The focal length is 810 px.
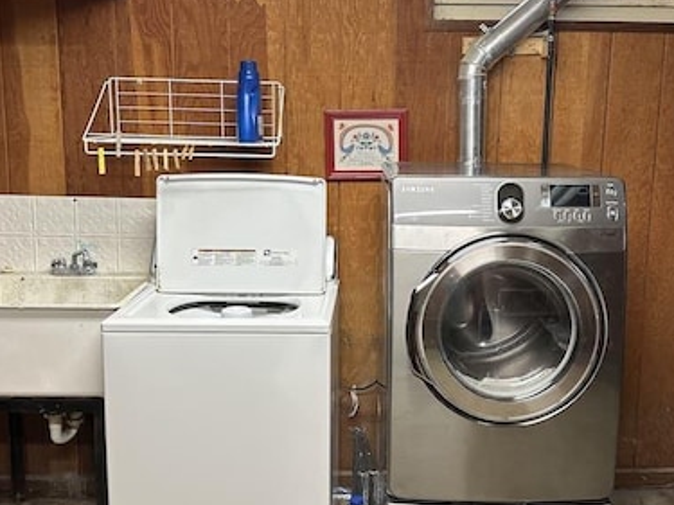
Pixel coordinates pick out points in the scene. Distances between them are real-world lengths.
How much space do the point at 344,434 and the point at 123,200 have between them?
44.1 inches

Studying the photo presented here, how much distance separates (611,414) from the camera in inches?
84.3

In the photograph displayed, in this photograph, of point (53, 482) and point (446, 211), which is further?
point (53, 482)

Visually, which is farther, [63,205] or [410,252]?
[63,205]

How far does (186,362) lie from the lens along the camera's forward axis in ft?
7.02

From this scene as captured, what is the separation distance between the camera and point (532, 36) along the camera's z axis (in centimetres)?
271

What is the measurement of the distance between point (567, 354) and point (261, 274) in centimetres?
99

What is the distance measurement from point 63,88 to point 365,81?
100cm

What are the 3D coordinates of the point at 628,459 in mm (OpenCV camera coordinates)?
(1084, 769, 2978)

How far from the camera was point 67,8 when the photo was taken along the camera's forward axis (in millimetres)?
2677

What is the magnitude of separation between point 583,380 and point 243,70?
138 cm

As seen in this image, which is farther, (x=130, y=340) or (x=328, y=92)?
(x=328, y=92)

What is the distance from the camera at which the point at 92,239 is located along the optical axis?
279 cm

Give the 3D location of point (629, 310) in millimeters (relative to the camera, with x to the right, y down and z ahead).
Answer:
(1057, 207, 2884)

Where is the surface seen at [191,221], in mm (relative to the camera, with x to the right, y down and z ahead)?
(-465, -98, 2619)

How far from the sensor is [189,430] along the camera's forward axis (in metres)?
2.18

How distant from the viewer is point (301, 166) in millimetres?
2768

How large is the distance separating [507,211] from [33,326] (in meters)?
1.35

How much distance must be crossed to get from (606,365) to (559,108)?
40.7 inches

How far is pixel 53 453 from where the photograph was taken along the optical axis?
2.92 metres

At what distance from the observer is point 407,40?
271cm
